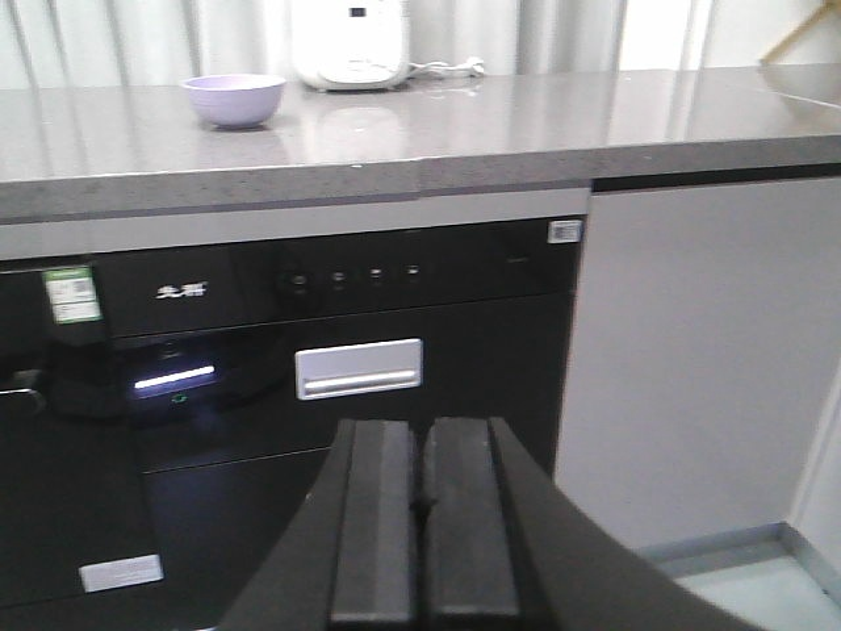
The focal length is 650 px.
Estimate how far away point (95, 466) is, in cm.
84.4
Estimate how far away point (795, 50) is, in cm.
146.0
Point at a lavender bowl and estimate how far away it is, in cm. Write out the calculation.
Pixel: (234, 101)
Opposite edges: (189, 101), (279, 101)
Size in the image = 279 - 189 = 90 px
True size ≈ 11.3 cm
Distance = focal length · true size / size in the image = 650 · 11.3 / 90 = 81.6 cm
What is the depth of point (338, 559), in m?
0.078
